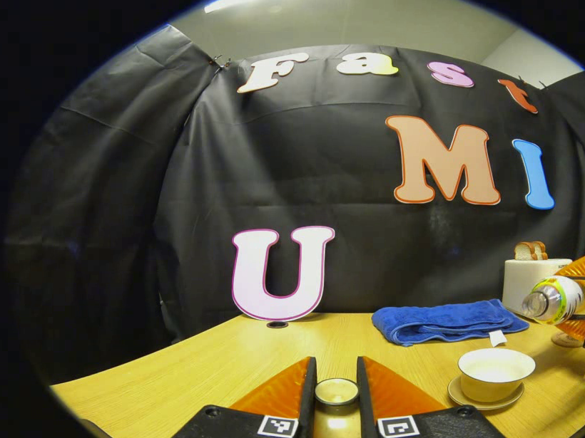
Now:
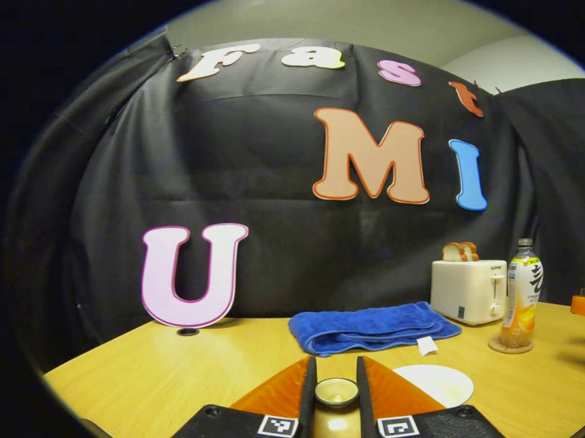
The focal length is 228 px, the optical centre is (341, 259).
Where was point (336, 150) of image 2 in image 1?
[411, 156]
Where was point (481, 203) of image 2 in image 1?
[549, 202]
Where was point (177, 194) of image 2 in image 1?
[263, 200]
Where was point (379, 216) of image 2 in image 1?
[455, 218]
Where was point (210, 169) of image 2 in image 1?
[294, 176]
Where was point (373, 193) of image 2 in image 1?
[449, 196]
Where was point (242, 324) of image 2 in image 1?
[329, 318]
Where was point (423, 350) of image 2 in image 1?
[494, 342]
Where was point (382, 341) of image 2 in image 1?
[458, 333]
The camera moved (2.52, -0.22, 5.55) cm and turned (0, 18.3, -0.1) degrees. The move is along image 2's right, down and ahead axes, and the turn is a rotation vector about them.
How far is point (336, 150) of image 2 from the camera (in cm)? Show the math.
Same point in image 1: (411, 156)
Lens distortion: too large to triangulate
Depth by eye ≈ 56.9 cm
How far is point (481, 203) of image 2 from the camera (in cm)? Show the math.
Same point in image 1: (549, 202)
Lens distortion: too large to triangulate
Depth by eye ≈ 74.9 cm
